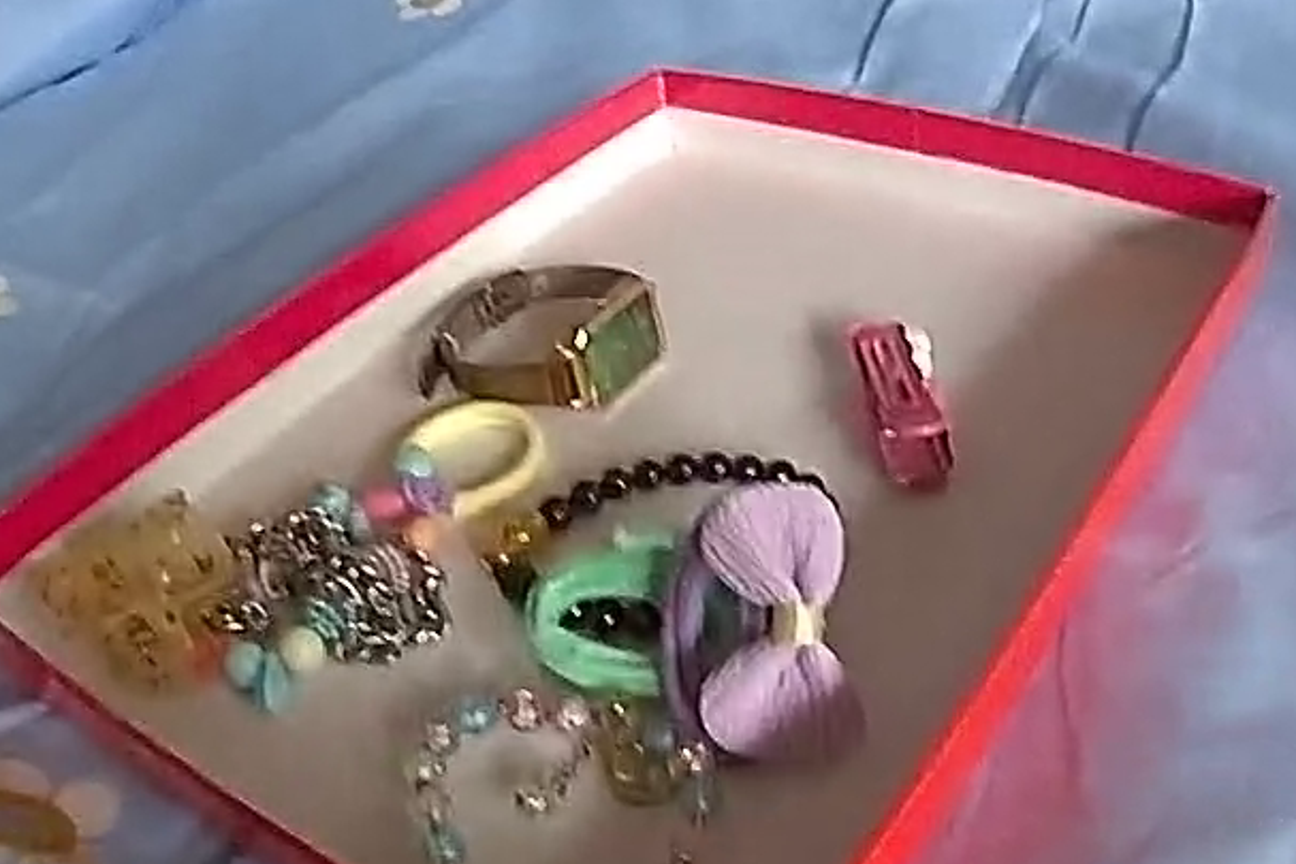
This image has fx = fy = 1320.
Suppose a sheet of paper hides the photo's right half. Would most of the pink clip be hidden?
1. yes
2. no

1

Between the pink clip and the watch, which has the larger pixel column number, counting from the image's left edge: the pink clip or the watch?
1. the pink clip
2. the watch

1

